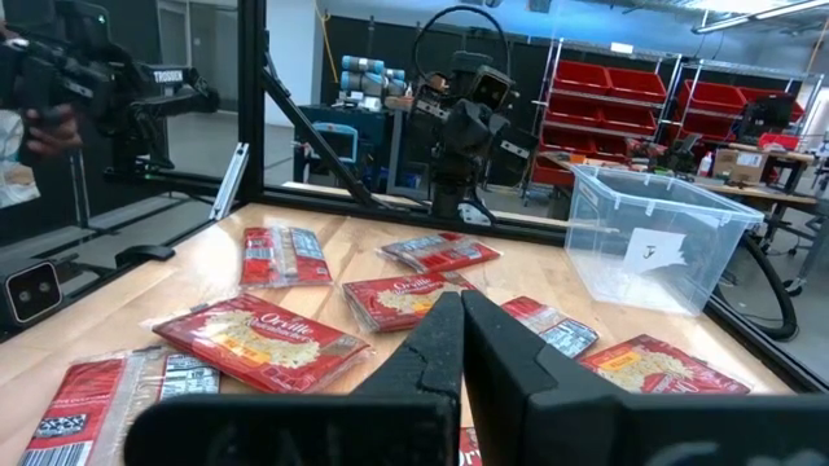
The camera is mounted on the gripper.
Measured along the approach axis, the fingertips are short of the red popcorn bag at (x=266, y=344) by 20.4 cm.
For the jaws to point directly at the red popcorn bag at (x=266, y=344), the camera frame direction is down.
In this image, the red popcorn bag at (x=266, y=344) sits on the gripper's left.
